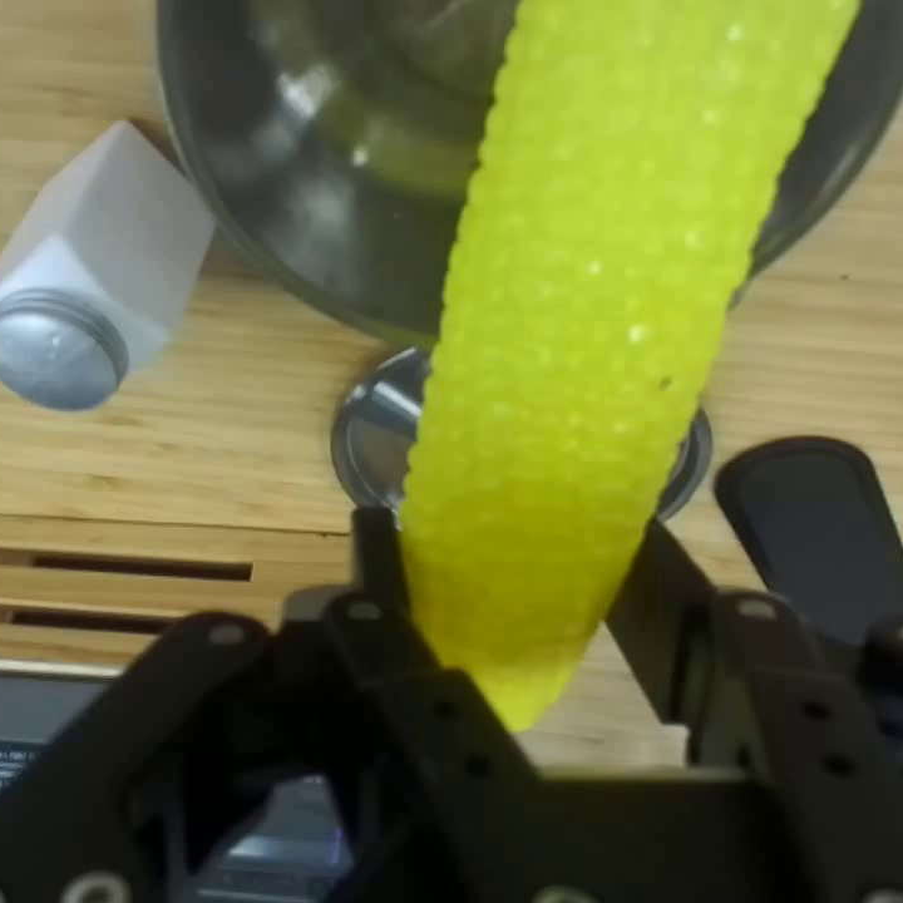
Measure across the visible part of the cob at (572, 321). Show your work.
Physical size ≈ 4.1 cm
Opposite edges: (448, 272), (709, 376)
Size in the image = √((709 − 448)² + (376 − 272)²) = 281 px
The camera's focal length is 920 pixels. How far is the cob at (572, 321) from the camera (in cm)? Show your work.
Distance from the camera = focal length × physical size ÷ size in the image = 920 × 4.1 ÷ 281 = 13.4 cm
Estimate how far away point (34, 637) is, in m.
0.348
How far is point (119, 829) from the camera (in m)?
0.086
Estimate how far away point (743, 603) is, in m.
0.128
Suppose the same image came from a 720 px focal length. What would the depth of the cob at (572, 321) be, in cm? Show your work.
Distance from the camera = focal length × physical size ÷ size in the image = 720 × 4.1 ÷ 281 = 10.5 cm
